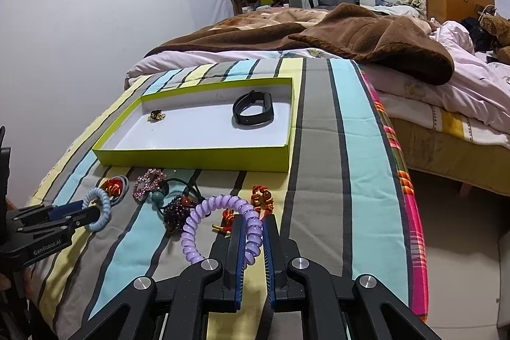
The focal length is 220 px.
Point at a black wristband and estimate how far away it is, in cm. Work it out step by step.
Position in the image: (246, 100)
Opposite edges: (232, 110), (272, 105)
Size in pixels = √((272 − 232)² + (110 − 105)²) = 40 px
Real size ≈ 5.4 cm
Depth = focal length × real size / size in pixels = 220 × 5.4 / 40 = 29.7 cm
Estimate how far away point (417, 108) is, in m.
0.435
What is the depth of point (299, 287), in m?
0.066
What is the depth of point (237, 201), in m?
0.133
